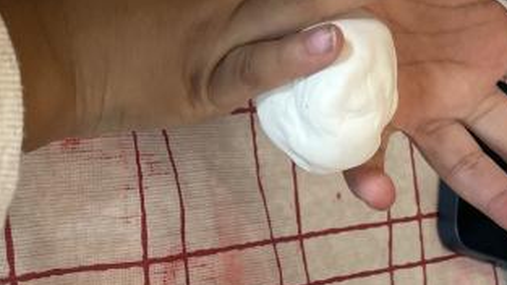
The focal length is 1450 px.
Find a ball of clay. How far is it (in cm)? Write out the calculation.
Pixel: (337, 102)
Opposite edges: (292, 159), (391, 34)
Apparent size = √((391 - 292)² + (159 - 34)²) = 159 px
Real size ≈ 4.8 cm
Depth = focal length × real size / apparent size = 1450 × 4.8 / 159 = 43.8 cm
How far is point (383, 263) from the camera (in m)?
0.528
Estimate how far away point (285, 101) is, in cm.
43.7
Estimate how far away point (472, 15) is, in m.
0.517
